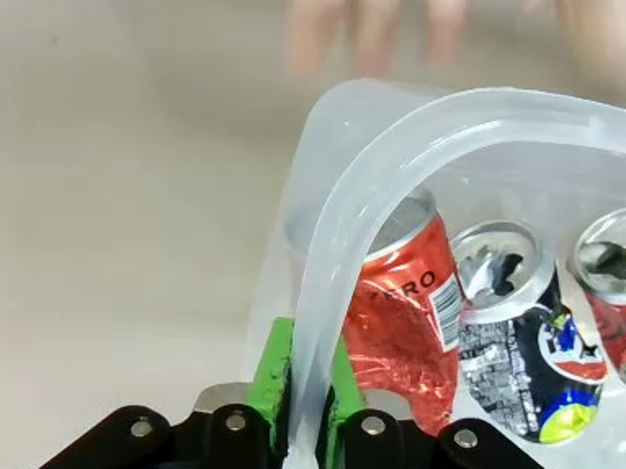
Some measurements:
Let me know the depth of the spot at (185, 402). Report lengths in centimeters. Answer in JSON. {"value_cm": 41.4}
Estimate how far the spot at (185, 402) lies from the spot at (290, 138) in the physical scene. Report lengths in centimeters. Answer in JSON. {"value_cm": 20.9}
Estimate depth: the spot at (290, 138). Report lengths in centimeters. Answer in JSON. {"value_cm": 34.1}
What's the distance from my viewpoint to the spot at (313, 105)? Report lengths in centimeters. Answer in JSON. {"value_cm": 33.5}
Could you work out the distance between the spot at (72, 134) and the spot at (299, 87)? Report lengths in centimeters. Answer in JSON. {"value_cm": 13.0}
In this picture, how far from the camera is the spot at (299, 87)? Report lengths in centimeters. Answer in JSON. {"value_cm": 32.8}
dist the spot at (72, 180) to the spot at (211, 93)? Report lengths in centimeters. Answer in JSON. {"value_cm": 9.2}
